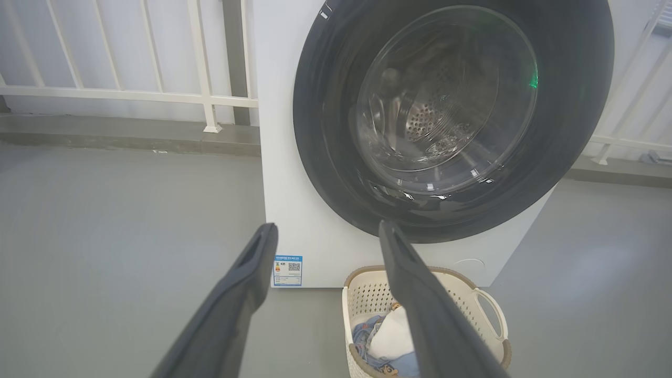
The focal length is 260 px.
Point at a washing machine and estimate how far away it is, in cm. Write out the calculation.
Location: (432, 97)
Edges: (261, 143), (586, 143)
Apparent size = 586 − 261 = 325 px
True size ≈ 52.9 cm
Depth = focal length × true size ÷ apparent size = 260 × 52.9 ÷ 325 = 42.3 cm
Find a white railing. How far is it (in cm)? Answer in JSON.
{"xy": [206, 98], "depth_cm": 112.0}
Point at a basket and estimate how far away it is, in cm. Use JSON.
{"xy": [367, 295], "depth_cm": 59.0}
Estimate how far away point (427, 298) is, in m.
0.079
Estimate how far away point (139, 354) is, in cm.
48.0
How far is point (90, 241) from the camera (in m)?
0.690
